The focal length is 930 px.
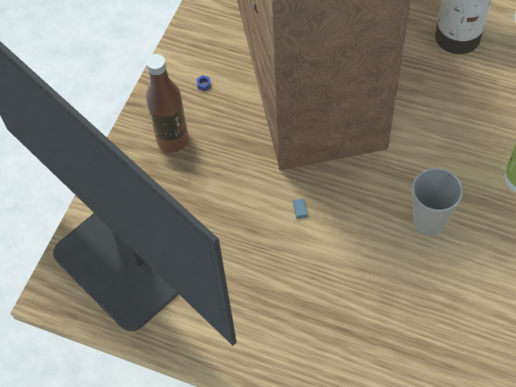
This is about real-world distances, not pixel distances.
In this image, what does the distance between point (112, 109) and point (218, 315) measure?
1652 mm

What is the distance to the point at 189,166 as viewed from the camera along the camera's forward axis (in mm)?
1676

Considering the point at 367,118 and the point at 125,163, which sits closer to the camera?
the point at 125,163

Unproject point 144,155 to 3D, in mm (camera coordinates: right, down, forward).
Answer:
(-207, -70, 1692)

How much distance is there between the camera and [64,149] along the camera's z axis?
4.404ft

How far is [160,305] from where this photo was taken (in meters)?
1.534

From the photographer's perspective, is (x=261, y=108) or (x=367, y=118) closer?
(x=367, y=118)

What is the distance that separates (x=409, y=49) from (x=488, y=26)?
16.6 centimetres

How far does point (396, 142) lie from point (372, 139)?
68 millimetres

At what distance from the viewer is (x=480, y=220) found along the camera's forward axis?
62.94 inches

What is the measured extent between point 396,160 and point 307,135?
187mm

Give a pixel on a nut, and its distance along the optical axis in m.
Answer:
(203,80), 1.764 m

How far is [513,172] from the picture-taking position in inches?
62.61

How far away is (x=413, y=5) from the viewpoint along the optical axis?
184.0cm

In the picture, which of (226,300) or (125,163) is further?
(226,300)

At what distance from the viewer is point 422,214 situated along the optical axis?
152.0cm

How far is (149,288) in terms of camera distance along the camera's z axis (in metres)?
1.550

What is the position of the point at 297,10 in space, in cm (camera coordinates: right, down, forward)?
(5.5, -25.6, 129.9)

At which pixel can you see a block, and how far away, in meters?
(300, 209), 1.612 meters
